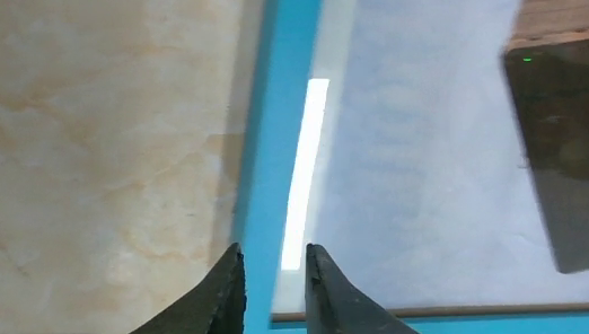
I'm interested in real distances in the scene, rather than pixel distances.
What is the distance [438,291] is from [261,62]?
6.51 inches

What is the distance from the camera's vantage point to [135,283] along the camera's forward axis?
22.6 centimetres

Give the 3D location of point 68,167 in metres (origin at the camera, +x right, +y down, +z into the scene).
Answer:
(-0.096, 0.000, 0.204)

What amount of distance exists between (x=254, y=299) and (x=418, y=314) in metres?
0.104

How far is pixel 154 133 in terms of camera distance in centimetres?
21.4

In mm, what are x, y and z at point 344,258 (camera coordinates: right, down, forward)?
(26, 49, 256)

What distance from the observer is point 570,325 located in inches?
12.61

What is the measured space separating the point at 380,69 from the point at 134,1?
0.114 meters

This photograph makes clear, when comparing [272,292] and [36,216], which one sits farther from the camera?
[272,292]

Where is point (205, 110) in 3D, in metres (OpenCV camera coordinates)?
(-0.040, -0.025, 0.220)

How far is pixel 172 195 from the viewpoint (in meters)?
0.223

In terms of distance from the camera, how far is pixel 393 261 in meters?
0.267

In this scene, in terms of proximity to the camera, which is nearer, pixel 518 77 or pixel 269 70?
pixel 269 70

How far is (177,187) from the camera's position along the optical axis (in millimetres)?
223

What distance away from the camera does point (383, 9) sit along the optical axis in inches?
9.03

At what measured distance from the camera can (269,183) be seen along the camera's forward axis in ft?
0.744

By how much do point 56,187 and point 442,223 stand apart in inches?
7.75

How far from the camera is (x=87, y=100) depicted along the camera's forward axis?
201 millimetres

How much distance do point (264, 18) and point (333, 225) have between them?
0.344 feet

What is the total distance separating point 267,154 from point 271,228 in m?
0.036

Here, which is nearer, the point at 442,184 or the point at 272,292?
the point at 272,292

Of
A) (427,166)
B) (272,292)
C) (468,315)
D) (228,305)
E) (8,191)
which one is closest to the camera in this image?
(228,305)

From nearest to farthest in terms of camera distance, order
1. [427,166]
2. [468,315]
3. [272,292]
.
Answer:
1. [272,292]
2. [427,166]
3. [468,315]
